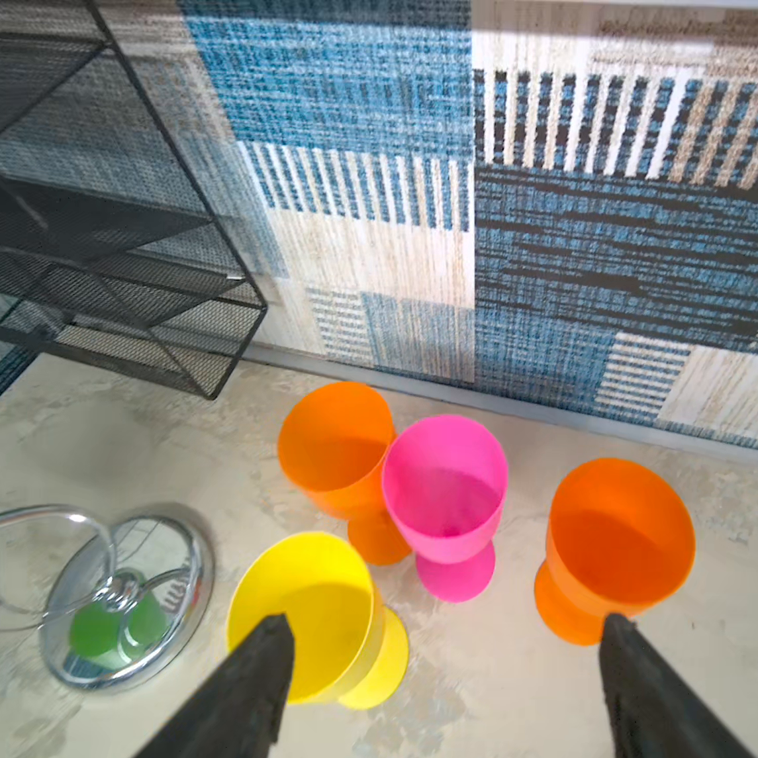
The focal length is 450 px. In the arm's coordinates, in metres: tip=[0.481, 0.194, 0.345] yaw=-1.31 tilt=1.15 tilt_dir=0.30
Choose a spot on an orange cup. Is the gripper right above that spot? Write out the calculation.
Orange cup: at (338, 434)
Spot straight below the gripper: (473, 746)
Offset right in the picture ≈ -0.103 m
Offset up in the picture ≈ 0.184 m
Picture right, in the arm's axes = (cos(yaw), sin(yaw)) = (cos(-1.31), sin(-1.31)) = (0.258, -0.966)
Picture up, in the arm's axes = (-sin(yaw), cos(yaw)) = (0.966, 0.258)
Move = offset right × picture right + offset up × picture up = -0.103 × (0.258, -0.966) + 0.184 × (0.966, 0.258) = (0.151, 0.147) m
Goal = tip + move = (0.481, 0.194) + (0.151, 0.147) = (0.632, 0.341) m
Distance to move = √(0.151² + 0.147²) = 0.211 m
Lined up (within 0.02 m)? 0.211 ≥ 0.02, so no
